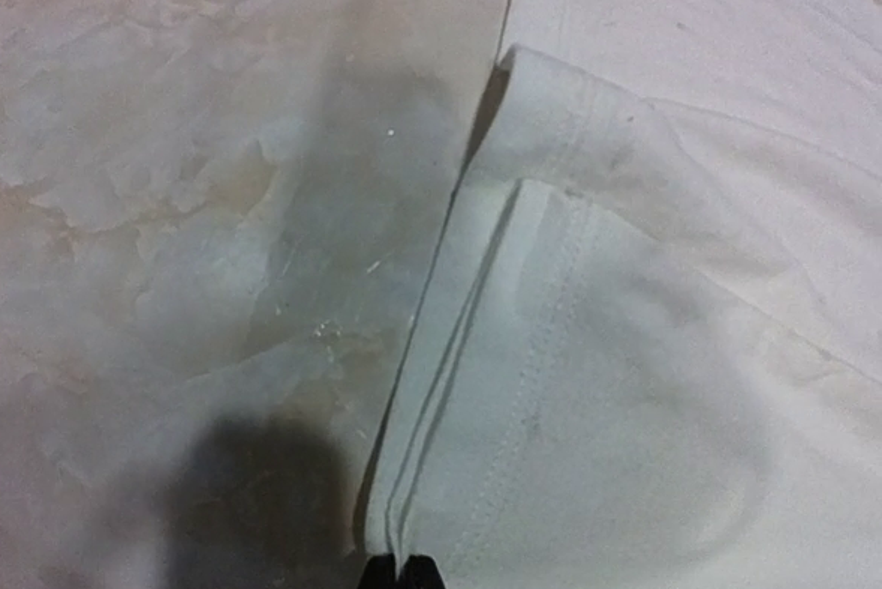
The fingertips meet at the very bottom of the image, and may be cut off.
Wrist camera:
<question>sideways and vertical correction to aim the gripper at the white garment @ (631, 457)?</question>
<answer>5.7 cm right, then 0.7 cm up.</answer>
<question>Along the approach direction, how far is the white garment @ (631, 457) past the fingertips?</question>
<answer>2.7 cm.</answer>
